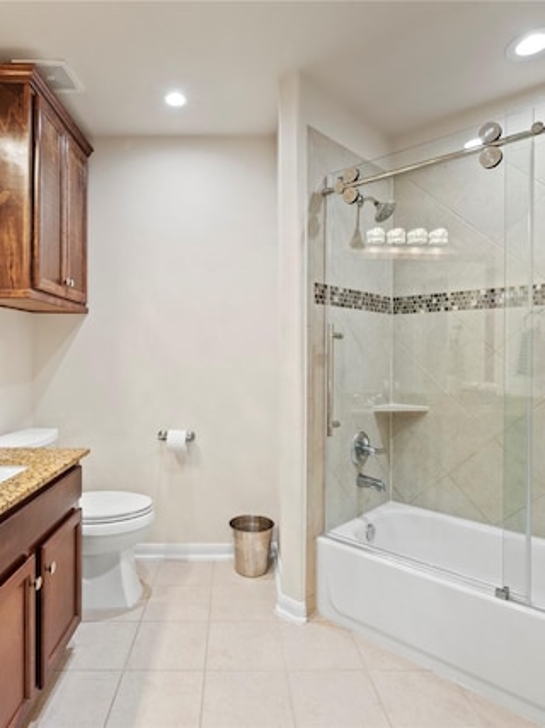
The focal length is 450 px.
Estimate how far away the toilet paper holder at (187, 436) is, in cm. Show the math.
Endpoints: (157, 435), (195, 437)
Actual span ≈ 23.4 cm
Span in the image = √((195 − 157)² + (437 − 435)²) = 38 px
Depth = focal length × actual span / span in the image = 450 × 23.4 / 38 = 277.1 cm
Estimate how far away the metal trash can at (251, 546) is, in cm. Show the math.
Endpoints: (251, 514), (251, 578)
Actual span ≈ 36.0 cm
Span in the image = 578 − 514 = 64 px
Depth = focal length × actual span / span in the image = 450 × 36.0 / 64 = 253.1 cm
